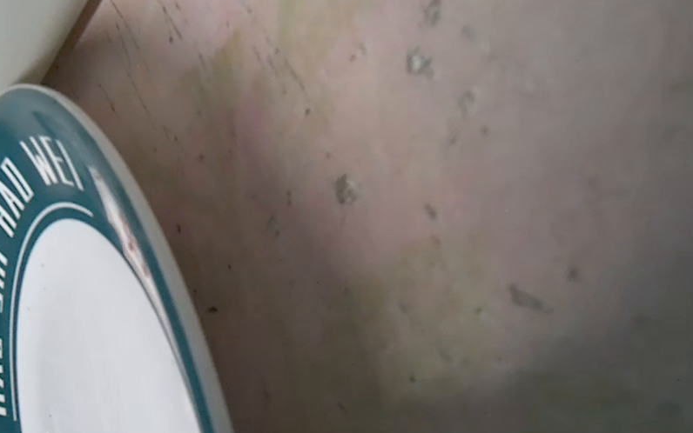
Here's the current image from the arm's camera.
The camera sees the point at (211, 105) at a depth of 0.112 meters.
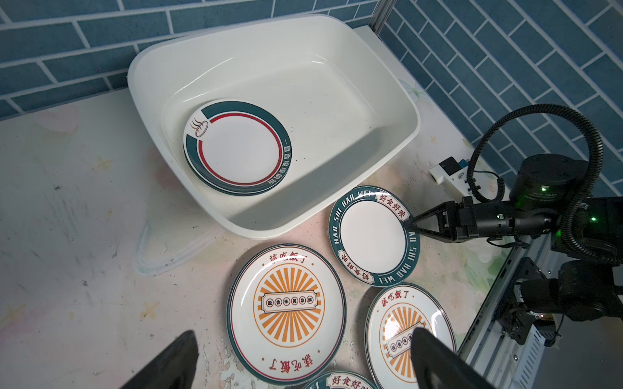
The camera sees the point at (397, 157) at a depth of 0.517 meters.
